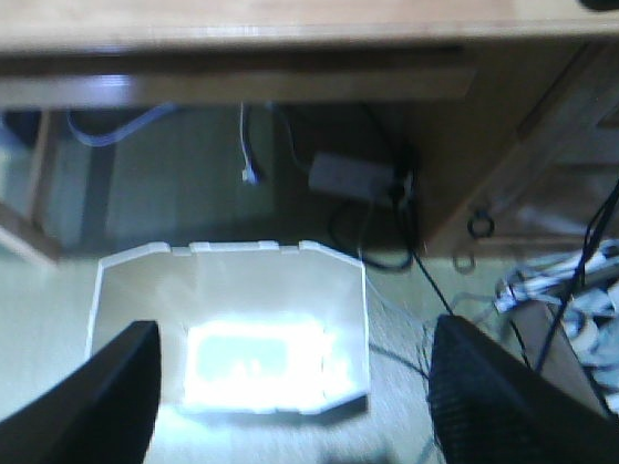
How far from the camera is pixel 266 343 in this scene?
3.382ft

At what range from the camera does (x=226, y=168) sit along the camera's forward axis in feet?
3.996

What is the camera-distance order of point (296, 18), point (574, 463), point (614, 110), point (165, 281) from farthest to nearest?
point (165, 281)
point (614, 110)
point (296, 18)
point (574, 463)

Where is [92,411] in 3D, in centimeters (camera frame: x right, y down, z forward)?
(-3.1, 2.6, 8.0)

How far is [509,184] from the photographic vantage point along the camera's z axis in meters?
0.771

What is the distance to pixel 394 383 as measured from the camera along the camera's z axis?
41.89 inches

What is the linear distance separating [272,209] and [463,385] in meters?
1.099

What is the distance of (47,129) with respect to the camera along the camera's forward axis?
1.111 metres

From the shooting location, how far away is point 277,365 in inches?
40.29

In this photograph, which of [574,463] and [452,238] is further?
[452,238]

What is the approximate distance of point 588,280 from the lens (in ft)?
3.487

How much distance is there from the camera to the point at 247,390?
1.015 meters

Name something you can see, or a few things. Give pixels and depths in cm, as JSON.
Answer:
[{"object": "trash bin", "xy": [233, 317], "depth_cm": 94.4}]

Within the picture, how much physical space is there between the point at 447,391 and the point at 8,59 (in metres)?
0.488

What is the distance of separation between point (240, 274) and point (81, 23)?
0.386 metres

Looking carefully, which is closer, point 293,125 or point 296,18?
point 296,18

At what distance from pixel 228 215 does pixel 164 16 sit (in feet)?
2.535

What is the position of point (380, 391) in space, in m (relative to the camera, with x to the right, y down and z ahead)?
(0.137, 0.306, 1.060)
